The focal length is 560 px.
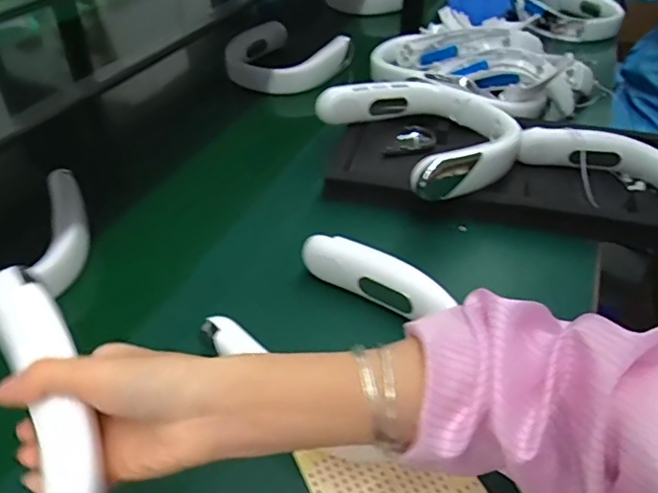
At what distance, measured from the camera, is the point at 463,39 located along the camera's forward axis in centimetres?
89.2

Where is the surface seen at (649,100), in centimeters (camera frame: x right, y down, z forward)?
(66.8, -30.6, 117.0)

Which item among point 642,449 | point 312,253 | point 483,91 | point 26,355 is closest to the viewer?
point 642,449

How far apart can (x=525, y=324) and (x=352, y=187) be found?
37.4 cm

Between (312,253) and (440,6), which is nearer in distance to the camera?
(312,253)

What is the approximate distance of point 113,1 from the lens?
2.048m

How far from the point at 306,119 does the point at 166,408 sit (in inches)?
25.98

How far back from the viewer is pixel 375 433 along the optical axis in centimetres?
30.1

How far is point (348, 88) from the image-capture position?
713 mm

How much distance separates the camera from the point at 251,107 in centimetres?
93.4

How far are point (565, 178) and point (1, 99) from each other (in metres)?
1.633

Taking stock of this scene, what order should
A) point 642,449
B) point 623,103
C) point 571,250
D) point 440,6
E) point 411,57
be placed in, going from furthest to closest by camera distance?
point 623,103 > point 440,6 > point 411,57 > point 571,250 > point 642,449

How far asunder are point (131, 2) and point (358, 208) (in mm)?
1819

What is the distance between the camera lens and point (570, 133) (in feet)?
2.213

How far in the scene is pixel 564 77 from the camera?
82.4cm

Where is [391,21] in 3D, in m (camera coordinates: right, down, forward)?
(0.132, -0.478, 1.181)

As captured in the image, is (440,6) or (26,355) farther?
(440,6)

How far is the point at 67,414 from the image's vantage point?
27.6 centimetres

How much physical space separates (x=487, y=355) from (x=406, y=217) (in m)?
0.366

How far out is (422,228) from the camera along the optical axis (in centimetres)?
65.4

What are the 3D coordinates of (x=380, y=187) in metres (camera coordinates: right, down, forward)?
(0.060, -0.069, 0.649)

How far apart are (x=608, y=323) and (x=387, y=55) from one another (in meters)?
0.773
